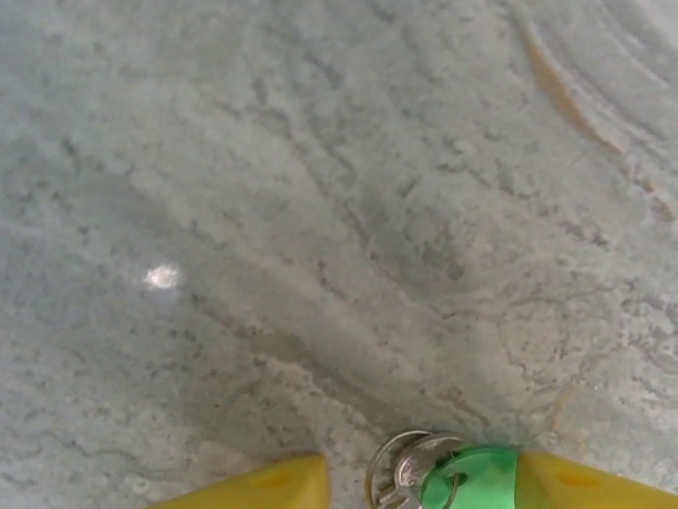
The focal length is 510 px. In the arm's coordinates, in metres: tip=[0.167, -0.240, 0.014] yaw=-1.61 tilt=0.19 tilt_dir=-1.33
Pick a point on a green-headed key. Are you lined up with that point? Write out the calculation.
Green-headed key: at (482, 495)
Spot straight below the gripper: (417, 473)
Offset right in the picture ≈ 0.012 m
Offset up in the picture ≈ -0.007 m
Picture right, in the arm's axes = (cos(yaw), sin(yaw)) = (cos(-1.61), sin(-1.61)) = (-0.039, -0.999)
Picture up, in the arm's axes = (-sin(yaw), cos(yaw)) = (0.999, -0.039)
Move = offset right × picture right + offset up × picture up = 0.012 × (-0.039, -0.999) + (-0.007) × (0.999, -0.039) = (-0.007, -0.012) m
Target = tip + move = (0.167, -0.240) + (-0.007, -0.012) = (0.160, -0.252) m
Length of the move = √((-0.007)² + (-0.012)²) = 0.014 m
Lined up (within 0.02 m)? 0.014 < 0.02, so yes
